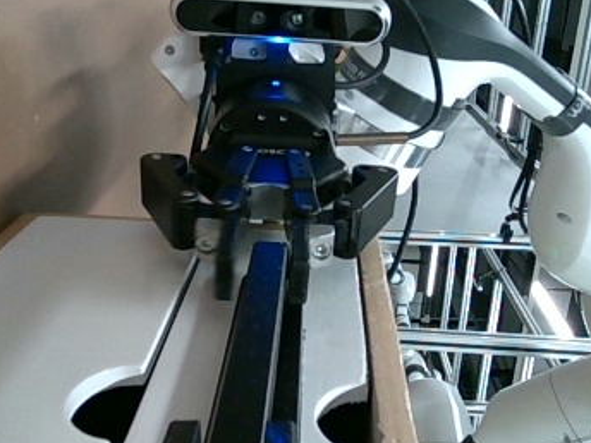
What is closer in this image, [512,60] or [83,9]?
[83,9]

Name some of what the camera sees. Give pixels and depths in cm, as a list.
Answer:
- bar [251,337]: 20.0 cm

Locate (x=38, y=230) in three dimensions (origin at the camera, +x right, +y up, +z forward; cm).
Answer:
(-14.4, -0.5, 36.7)

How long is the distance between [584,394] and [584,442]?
5.6 cm

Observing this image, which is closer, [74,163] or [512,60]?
[74,163]

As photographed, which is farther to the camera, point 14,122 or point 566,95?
point 566,95

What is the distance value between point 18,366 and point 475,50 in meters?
0.460

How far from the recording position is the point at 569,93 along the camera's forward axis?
622 millimetres

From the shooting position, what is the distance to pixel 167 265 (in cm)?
33.5

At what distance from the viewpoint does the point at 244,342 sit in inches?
7.75

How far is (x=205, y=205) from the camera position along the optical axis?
30.3 centimetres

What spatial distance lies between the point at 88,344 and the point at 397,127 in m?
0.396

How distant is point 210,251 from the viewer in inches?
12.17

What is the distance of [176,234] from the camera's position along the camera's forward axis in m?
0.306

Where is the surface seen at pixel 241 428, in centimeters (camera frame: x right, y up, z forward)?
(-1.3, -5.0, 16.1)

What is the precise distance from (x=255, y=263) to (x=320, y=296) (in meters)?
0.068

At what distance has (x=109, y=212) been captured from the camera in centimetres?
55.8

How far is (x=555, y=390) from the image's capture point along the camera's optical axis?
843mm
